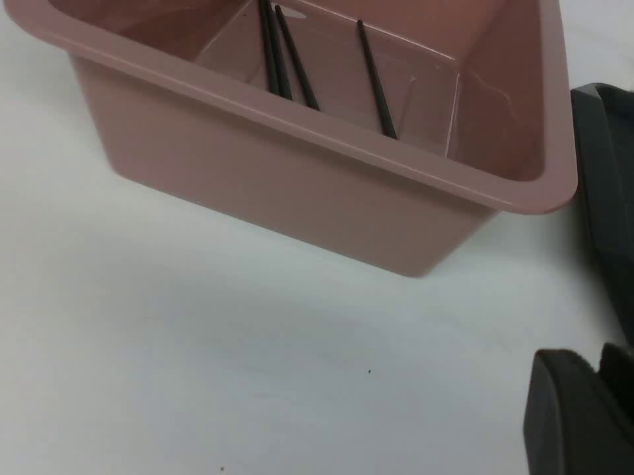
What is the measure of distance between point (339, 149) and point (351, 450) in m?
0.113

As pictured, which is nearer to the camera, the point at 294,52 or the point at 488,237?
the point at 488,237

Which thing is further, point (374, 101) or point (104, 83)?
point (374, 101)

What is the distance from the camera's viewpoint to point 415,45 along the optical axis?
45.2 cm

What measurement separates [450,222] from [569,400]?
14.9cm

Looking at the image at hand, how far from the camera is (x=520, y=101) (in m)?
0.304

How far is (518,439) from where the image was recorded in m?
0.245

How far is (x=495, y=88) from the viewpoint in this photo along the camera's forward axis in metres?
0.359

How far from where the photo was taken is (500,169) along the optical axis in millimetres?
285

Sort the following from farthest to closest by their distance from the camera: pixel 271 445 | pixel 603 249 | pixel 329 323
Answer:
pixel 603 249 → pixel 329 323 → pixel 271 445

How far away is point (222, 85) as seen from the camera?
0.687 ft

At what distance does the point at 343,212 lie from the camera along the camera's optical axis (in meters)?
0.255

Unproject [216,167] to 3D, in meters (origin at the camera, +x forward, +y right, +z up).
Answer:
(0.254, -0.042, 0.030)

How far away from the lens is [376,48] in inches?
17.19

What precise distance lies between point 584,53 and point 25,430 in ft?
1.733

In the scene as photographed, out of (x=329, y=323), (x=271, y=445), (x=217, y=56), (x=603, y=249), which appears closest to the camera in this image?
(x=271, y=445)

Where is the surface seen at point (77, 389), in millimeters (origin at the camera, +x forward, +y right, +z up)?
(216, -84, -54)

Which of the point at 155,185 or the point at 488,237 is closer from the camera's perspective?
the point at 155,185

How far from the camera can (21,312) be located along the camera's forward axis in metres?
0.231

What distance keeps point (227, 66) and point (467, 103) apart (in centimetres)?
16.0

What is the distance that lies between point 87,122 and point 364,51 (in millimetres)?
205

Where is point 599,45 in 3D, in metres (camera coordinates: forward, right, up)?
(0.556, 0.269, 0.183)

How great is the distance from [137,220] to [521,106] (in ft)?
0.638
